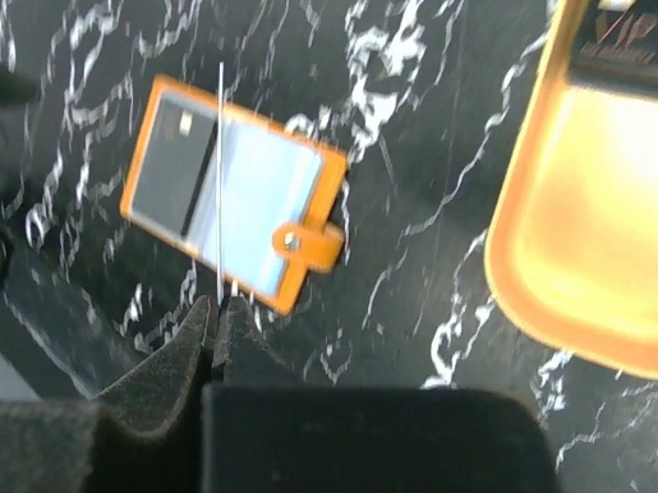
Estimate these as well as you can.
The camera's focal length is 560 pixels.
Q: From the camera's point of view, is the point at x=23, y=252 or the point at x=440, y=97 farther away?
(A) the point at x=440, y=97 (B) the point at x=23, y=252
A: B
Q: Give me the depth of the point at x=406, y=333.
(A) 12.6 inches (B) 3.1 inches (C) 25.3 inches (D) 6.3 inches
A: A
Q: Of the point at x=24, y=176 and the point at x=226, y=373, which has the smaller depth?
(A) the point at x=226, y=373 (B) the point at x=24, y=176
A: A
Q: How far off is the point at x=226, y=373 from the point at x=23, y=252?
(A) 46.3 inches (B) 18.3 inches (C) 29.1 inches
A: B
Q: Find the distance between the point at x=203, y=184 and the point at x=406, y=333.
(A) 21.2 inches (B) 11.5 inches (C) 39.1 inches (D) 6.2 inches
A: D
